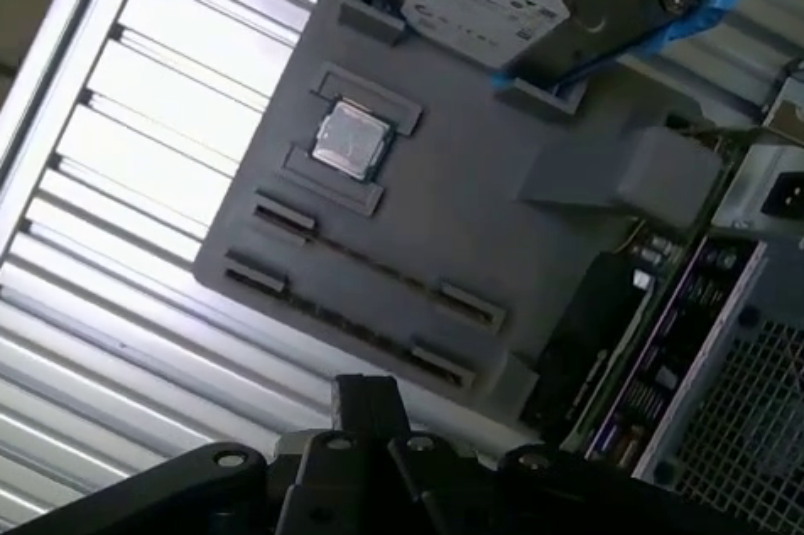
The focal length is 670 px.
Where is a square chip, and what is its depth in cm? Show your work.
Pixel: (352, 139)
Edges: (322, 125), (381, 154)
Size in pixels = √((381 - 322)² + (154 - 125)²) = 66 px
True size ≈ 3.4 cm
Distance from the camera = focal length × true size / size in pixels = 670 × 3.4 / 66 = 34.5 cm
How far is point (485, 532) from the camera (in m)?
0.089
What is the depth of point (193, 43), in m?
0.362
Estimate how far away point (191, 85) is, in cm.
36.3
